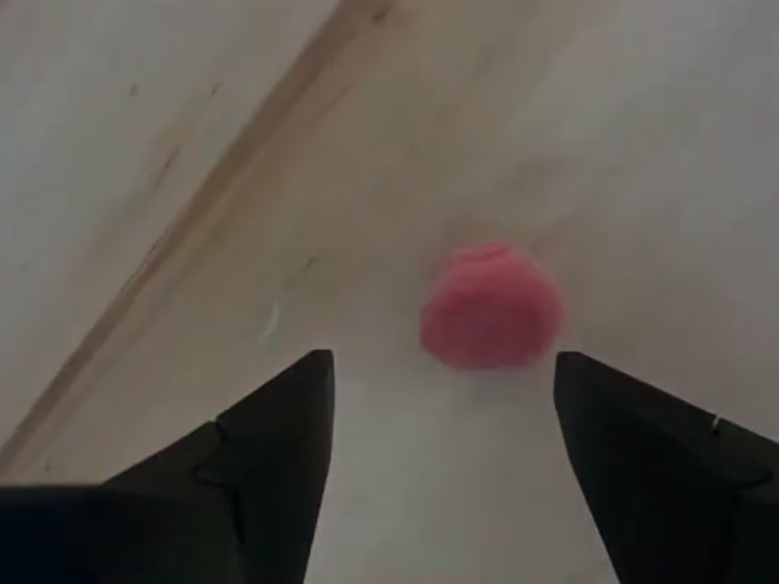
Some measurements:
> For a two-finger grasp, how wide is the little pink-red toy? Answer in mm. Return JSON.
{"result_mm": 28}
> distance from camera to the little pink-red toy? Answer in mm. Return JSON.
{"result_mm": 117}
